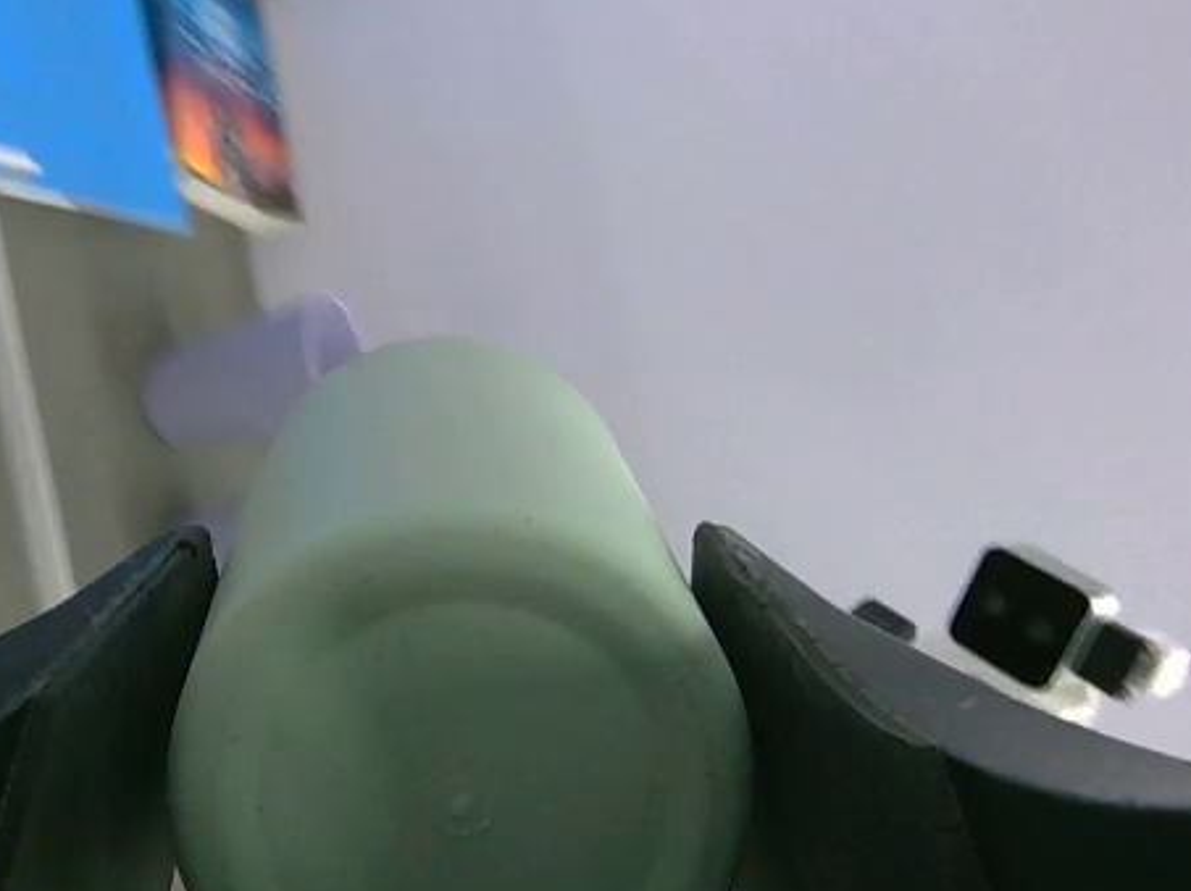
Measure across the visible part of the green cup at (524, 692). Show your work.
Physical span ≈ 5.2 cm
Edges: (185, 692), (737, 692)
Span in the image = 737 − 185 = 552 px
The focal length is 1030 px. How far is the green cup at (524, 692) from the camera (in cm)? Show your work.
Depth = focal length × physical span ÷ span in the image = 1030 × 5.2 ÷ 552 = 9.7 cm
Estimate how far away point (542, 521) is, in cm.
9.5
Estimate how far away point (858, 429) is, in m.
0.763
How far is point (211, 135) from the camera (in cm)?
76.0
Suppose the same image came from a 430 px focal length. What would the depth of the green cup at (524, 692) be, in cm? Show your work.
Depth = focal length × physical span ÷ span in the image = 430 × 5.2 ÷ 552 = 4.1 cm
